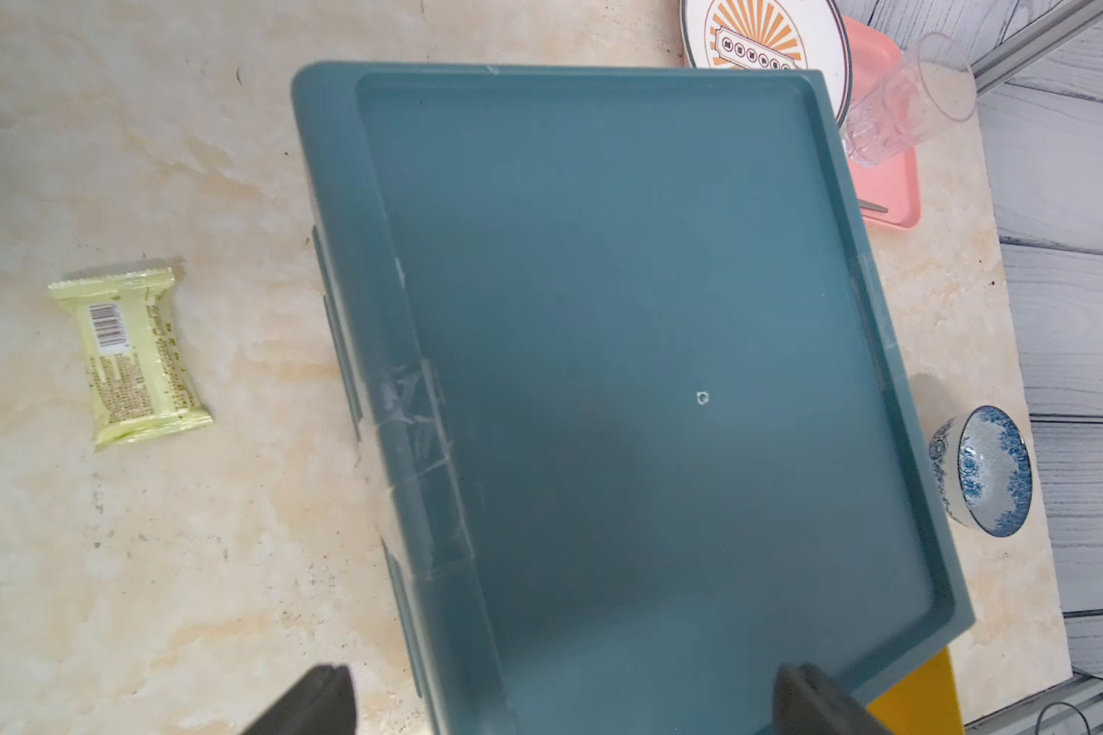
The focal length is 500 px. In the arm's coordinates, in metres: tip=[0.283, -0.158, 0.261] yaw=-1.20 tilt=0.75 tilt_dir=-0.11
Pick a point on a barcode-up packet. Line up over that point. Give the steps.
Barcode-up packet: at (146, 401)
Going straight down, the gripper lands at: (502, 638)
Offset right in the image: about -0.135 m
Offset up in the image: about 0.078 m
Image right, in the arm's axes = (cos(yaw), sin(yaw)) = (cos(-1.20), sin(-1.20)) = (0.362, -0.932)
Image up, in the arm's axes = (-sin(yaw), cos(yaw)) = (0.932, 0.362)
Move = offset right * image right + offset up * image up = -0.135 * (0.362, -0.932) + 0.078 * (0.932, 0.362) = (0.024, 0.154) m
New position = tip + move = (0.283, -0.158) + (0.024, 0.154) = (0.307, -0.004) m
Distance to move = sqrt(0.024^2 + 0.154^2) = 0.156 m
Lined up before moving (within 0.02 m)? 0.156 >= 0.02, so no
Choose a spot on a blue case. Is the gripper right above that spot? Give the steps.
Blue case: at (629, 392)
Going straight down, the gripper lands at: (502, 638)
Offset right in the image: about 0.038 m
Offset up in the image: about 0.058 m
Image right, in the arm's axes = (cos(yaw), sin(yaw)) = (cos(-1.20), sin(-1.20)) = (0.362, -0.932)
Image up, in the arm's axes = (-sin(yaw), cos(yaw)) = (0.932, 0.362)
Move = offset right * image right + offset up * image up = 0.038 * (0.362, -0.932) + 0.058 * (0.932, 0.362) = (0.068, -0.014) m
New position = tip + move = (0.283, -0.158) + (0.068, -0.014) = (0.351, -0.172) m
Distance to move = sqrt(0.068^2 + (-0.014)^2) = 0.069 m
Lined up (within 0.02 m)? 0.069 >= 0.02, so no
